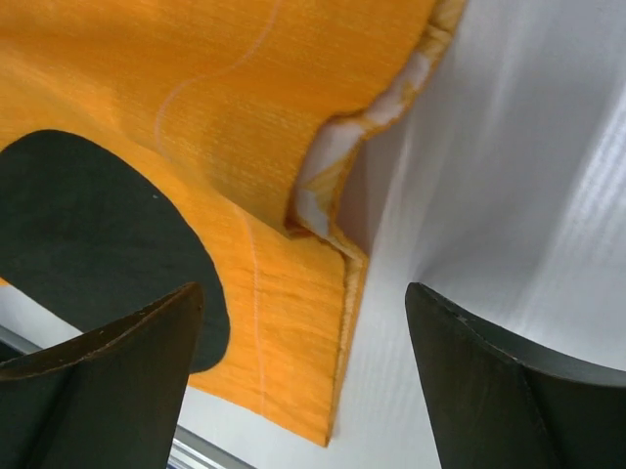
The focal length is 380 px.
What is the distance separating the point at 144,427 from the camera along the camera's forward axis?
3.85 inches

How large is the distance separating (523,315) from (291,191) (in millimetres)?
94

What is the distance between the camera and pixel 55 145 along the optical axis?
7.51 inches

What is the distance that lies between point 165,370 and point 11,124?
17.2 centimetres

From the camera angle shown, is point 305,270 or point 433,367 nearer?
point 433,367

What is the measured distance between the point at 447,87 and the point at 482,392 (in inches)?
3.23

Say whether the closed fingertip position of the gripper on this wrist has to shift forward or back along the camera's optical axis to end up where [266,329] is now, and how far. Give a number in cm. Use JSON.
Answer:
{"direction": "forward", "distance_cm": 5.2}

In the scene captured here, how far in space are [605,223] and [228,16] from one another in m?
0.133

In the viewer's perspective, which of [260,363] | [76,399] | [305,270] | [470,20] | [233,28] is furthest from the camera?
[260,363]

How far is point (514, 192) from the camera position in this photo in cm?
11.7

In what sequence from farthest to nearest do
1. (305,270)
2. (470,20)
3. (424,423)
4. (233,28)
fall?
(424,423), (305,270), (233,28), (470,20)

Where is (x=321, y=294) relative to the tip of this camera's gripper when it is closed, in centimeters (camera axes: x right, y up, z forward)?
(0.7, -0.5, 2.3)

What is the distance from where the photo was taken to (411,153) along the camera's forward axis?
124mm

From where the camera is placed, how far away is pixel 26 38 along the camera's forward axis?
0.531 ft

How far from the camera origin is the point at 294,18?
116 millimetres

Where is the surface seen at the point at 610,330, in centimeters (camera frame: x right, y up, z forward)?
(9.9, -3.1, 12.6)

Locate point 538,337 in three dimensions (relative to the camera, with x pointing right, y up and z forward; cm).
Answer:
(8.3, -3.7, 13.9)

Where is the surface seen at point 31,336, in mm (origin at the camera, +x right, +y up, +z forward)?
(-285, -100, 385)

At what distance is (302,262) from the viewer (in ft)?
0.543

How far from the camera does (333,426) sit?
0.226 m

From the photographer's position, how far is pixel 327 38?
0.379 ft

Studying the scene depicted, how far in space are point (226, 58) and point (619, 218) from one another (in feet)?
0.436

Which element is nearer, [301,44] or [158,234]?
[301,44]

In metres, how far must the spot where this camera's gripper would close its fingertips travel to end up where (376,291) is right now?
0.032

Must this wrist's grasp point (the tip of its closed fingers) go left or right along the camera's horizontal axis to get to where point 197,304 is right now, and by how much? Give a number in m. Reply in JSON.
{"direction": "left", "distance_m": 0.040}

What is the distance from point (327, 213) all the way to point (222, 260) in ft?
0.283

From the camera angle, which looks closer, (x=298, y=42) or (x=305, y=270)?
(x=298, y=42)
